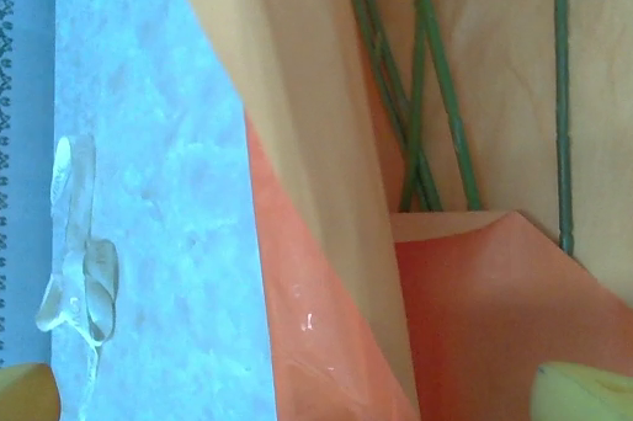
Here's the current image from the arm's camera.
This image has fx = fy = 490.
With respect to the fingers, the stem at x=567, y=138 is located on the right.
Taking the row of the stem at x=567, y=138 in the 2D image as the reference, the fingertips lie below it.
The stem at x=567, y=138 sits 17.8 centimetres from the camera.
